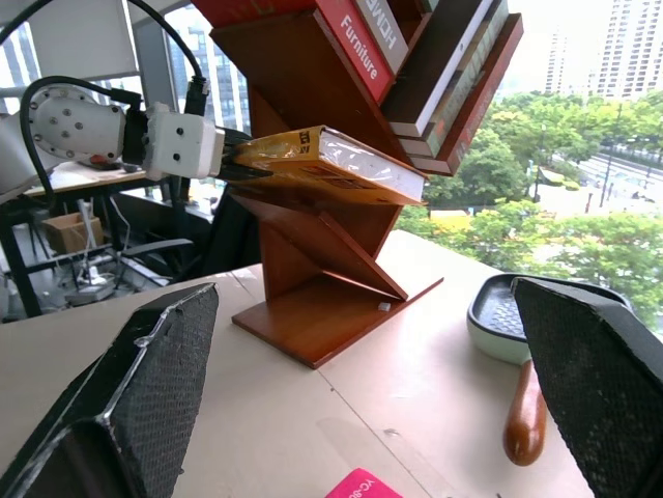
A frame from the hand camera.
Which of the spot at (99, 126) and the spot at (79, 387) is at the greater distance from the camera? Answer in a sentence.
The spot at (99, 126) is the farther one.
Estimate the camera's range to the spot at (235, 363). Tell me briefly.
Approximately 0.456 metres.
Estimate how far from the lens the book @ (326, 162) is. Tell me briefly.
Estimated at 0.310 metres.
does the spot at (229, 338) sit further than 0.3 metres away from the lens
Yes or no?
yes
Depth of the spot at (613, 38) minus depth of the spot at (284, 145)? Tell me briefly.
0.536 metres behind.
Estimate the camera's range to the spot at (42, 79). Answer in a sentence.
The camera is 0.313 metres from the spot at (42, 79).
